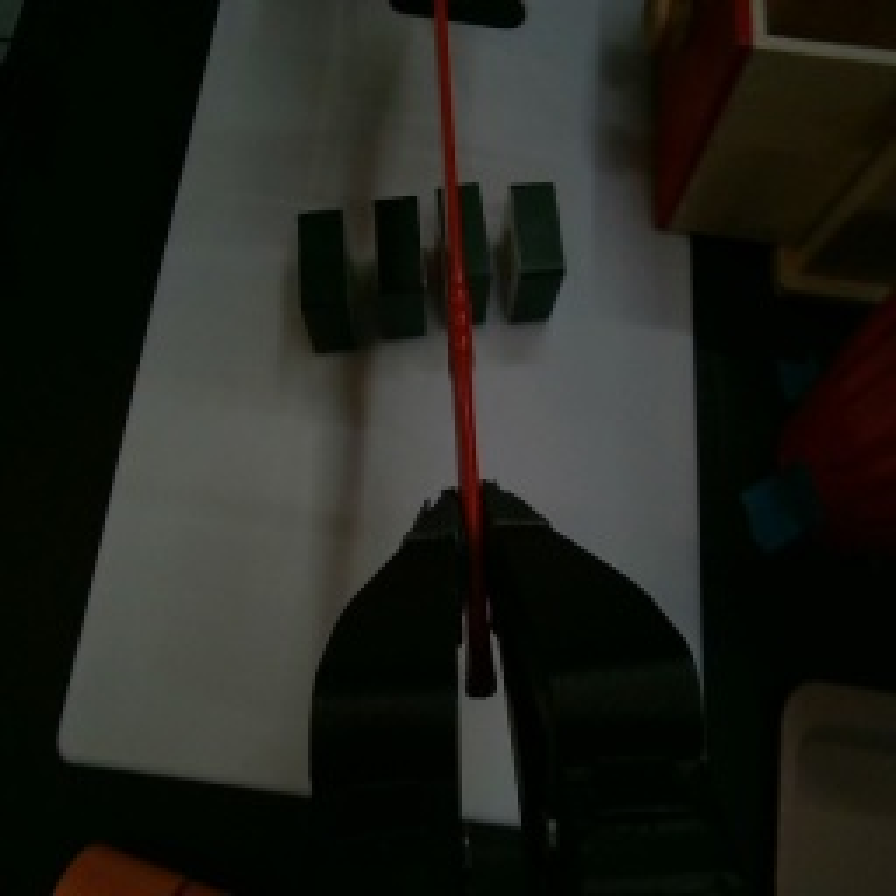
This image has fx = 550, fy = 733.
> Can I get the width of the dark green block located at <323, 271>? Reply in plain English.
The real width of the dark green block located at <323, 271> is roughly 2.3cm.
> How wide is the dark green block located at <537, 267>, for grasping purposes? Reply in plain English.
For the dark green block located at <537, 267>, the width is 2.4cm.
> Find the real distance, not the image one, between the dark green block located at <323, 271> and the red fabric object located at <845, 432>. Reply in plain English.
The real-world distance between the dark green block located at <323, 271> and the red fabric object located at <845, 432> is approximately 22.6cm.
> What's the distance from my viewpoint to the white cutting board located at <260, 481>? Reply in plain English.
The z-distance from the camera to the white cutting board located at <260, 481> is 26.0cm.
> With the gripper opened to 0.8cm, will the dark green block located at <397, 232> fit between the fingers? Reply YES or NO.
NO.
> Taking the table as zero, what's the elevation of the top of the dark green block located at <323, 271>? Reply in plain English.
Measured up from the table, the highest point of the dark green block located at <323, 271> is at 3.9cm.
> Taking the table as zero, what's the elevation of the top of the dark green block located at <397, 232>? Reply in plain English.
The top of the dark green block located at <397, 232> is 3.8cm above the table.
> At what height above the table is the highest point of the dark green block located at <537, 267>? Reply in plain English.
The top of the dark green block located at <537, 267> is 4.0cm above the table.
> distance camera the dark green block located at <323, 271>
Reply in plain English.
The dark green block located at <323, 271> lies at roughly 24.4cm from the camera.
